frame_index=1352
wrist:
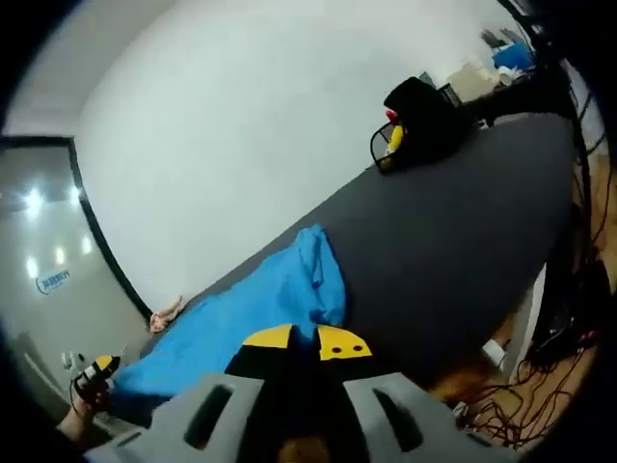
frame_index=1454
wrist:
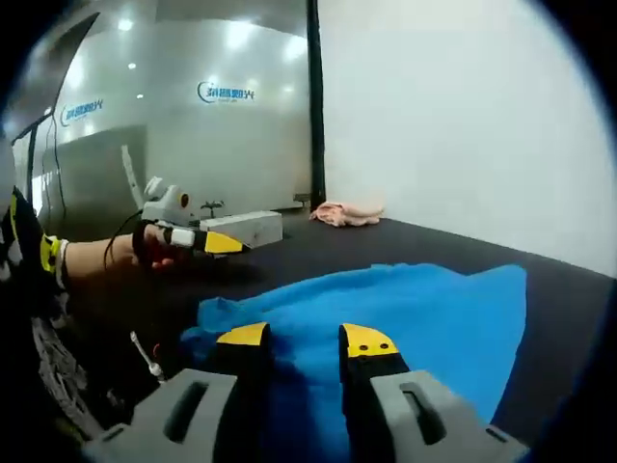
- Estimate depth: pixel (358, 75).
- About 64.0 centimetres.
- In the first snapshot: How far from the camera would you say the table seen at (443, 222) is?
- About 14.0 centimetres.
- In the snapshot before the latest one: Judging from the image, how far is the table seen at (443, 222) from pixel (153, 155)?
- About 100.2 centimetres.
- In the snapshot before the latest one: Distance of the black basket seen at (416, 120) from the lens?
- About 29.1 centimetres.
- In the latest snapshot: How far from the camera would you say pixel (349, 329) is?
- About 9.9 centimetres.
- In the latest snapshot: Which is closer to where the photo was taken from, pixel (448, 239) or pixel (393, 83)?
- Pixel (448, 239).
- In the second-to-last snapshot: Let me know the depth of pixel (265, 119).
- About 65.7 centimetres.
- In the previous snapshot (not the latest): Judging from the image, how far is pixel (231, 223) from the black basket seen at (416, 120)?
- About 68.2 centimetres.
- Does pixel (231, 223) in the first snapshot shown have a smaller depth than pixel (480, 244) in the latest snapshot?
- No.
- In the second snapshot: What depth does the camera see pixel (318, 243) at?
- About 46.1 centimetres.
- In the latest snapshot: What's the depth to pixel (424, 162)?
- About 54.0 centimetres.
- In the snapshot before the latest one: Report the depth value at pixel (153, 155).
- About 66.5 centimetres.
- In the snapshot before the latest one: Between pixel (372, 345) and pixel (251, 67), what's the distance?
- About 91.7 centimetres.
